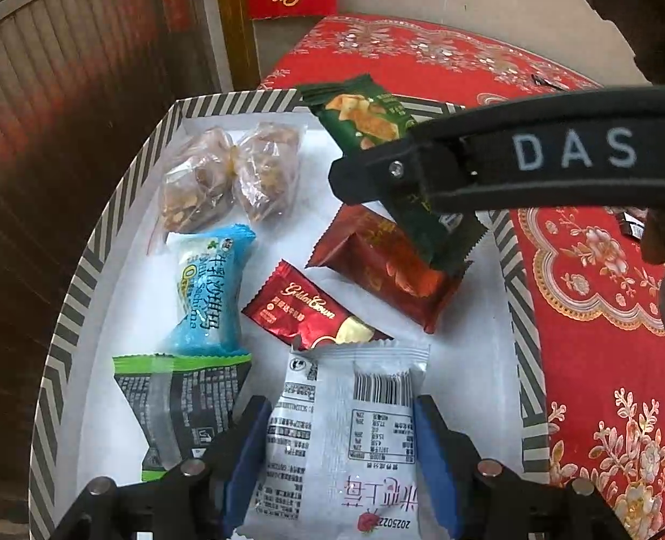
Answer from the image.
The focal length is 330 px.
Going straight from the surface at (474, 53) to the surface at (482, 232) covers 17in.
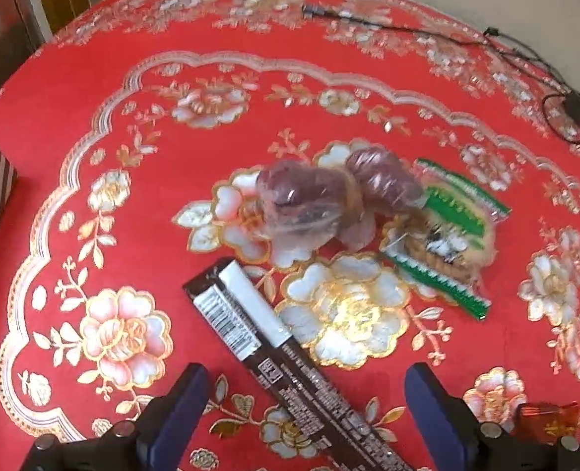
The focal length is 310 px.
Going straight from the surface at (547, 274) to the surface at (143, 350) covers 10in.
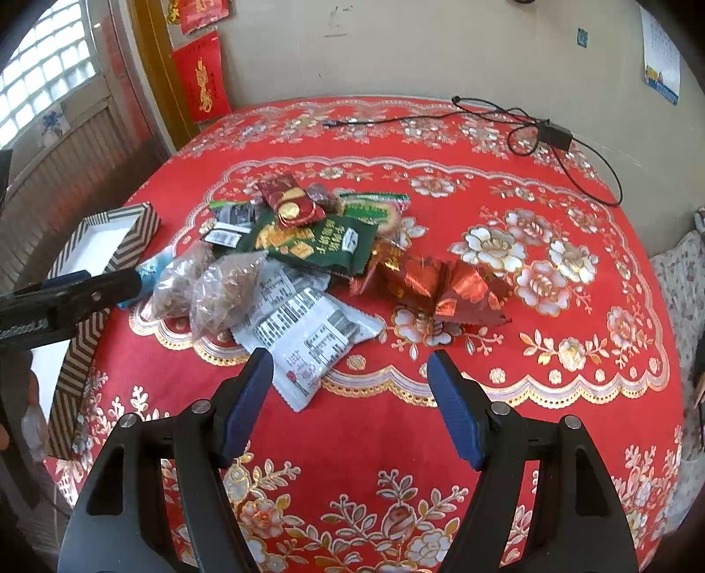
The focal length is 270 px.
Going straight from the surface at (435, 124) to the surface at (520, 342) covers 15in.
